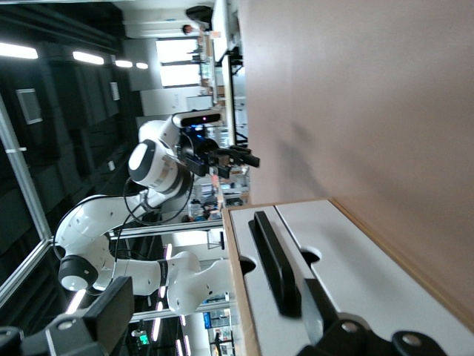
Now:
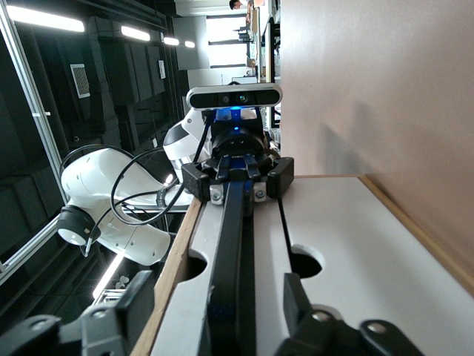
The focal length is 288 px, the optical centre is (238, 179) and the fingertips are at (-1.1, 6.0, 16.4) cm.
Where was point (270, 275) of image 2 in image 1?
[295, 264]
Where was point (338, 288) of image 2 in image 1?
[332, 268]
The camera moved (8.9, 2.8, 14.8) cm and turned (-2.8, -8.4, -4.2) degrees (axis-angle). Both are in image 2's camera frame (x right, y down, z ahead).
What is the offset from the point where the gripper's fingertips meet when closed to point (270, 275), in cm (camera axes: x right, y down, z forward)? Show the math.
Match in image 1: (295, 264)
Lens distortion: small
With the camera's turn undone = (295, 264) rotated by (2.8, 8.4, 4.2) degrees = (333, 257)
Shift in x = 333 - 270 = 63 px
Pixels from centre = 333 - 238 = 95 px
Depth = (focal length · move right - pixels from centre · move ahead) / shift = (288 · 8.9 - 95 · 14.8) / 63 = (2563.2 - 1406) / 63 = 1157.2 / 63 = 18.4 cm
Right of the camera = (x - centre x) · depth / focal length = (270 - 238) · 18.4 / 288 = 2.0 cm
Down from the camera = (y - centre y) · depth / focal length = (275 - 179) · 18.4 / 288 = 6.1 cm
From the fingertips = (right, down, depth) - fingertips = (2.0, 6.1, 18.4) - (-1.1, 6.0, 16.4) = (3.1, 0.1, 2.0) cm
Would the fingertips close on that exact spot? no
